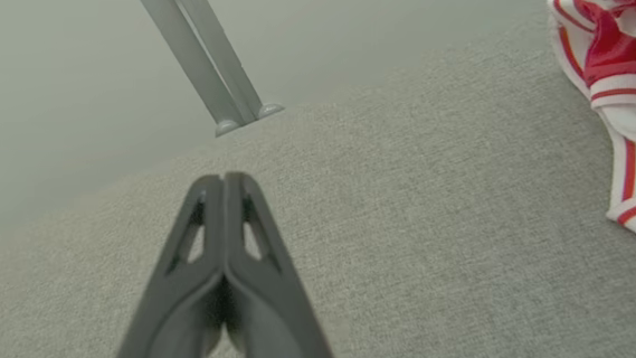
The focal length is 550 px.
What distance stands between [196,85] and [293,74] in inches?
5.34

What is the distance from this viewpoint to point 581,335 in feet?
0.714

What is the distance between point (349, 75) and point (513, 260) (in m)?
0.533

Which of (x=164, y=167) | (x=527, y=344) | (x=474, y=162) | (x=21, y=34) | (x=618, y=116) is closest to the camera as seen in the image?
(x=527, y=344)

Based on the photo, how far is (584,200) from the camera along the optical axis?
0.262 meters

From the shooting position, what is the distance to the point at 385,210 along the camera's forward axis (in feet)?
0.986

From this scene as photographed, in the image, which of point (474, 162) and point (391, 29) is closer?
point (474, 162)

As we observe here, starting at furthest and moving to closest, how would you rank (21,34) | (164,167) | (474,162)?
1. (21,34)
2. (164,167)
3. (474,162)

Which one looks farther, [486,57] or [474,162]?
[486,57]

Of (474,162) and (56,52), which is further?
(56,52)

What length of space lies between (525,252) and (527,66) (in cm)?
15.0

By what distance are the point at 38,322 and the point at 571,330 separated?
0.982 ft

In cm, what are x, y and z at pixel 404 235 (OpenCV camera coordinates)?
(4.0, 2.7, 28.1)

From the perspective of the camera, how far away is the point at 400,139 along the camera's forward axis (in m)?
0.346

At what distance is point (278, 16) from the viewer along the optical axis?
698 mm

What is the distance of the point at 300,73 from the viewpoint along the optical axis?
74.7cm

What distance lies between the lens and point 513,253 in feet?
0.830

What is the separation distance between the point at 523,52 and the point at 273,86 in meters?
0.425

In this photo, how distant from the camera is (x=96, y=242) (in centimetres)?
39.3

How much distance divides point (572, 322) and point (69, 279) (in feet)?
0.983

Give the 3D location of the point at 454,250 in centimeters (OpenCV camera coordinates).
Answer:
(5.9, 3.1, 26.5)

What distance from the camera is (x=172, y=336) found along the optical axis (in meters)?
0.071

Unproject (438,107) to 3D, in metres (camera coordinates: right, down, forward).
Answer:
(0.073, -0.044, 0.359)
